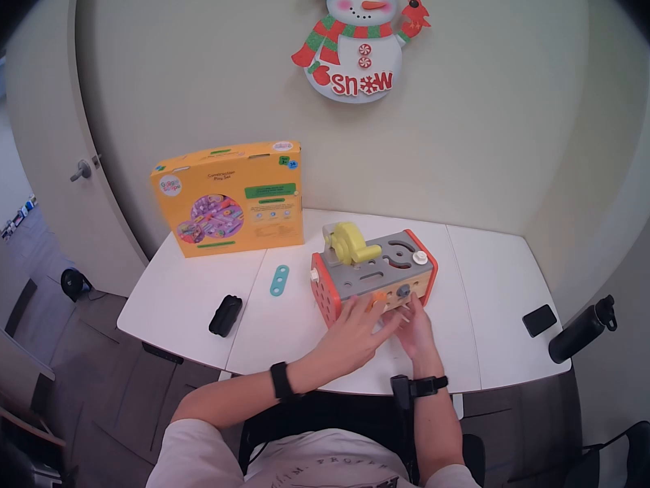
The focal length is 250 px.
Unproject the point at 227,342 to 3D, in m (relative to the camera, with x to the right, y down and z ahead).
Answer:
(-0.235, 0.236, 0.535)

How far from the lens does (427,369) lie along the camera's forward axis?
396 mm

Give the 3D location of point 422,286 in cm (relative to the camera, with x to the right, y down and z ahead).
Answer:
(22.3, 9.6, 53.8)

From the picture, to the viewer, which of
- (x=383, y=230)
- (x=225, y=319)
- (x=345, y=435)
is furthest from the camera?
(x=383, y=230)

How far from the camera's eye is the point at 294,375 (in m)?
0.331

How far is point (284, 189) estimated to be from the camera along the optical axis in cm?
62.5

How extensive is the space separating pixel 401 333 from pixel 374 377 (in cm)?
11.2

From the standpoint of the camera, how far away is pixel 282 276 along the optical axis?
26.78 inches

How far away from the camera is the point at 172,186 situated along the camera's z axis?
548 mm

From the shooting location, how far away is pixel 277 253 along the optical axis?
2.461ft

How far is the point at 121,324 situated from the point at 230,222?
1.532ft

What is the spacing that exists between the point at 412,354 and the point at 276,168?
51.1 cm

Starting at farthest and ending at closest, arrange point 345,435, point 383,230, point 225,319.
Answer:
point 383,230, point 225,319, point 345,435

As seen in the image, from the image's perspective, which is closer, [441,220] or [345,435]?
[345,435]

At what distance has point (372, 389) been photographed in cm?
44.8

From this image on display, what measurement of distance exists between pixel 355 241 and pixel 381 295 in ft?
0.538

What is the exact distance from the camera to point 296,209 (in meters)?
0.684

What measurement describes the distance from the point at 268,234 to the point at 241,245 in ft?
0.309

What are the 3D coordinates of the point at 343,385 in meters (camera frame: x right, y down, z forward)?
(0.040, 0.305, 0.478)

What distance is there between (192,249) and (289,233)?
317mm

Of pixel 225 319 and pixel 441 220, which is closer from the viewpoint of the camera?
pixel 225 319

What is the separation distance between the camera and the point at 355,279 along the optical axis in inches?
19.00
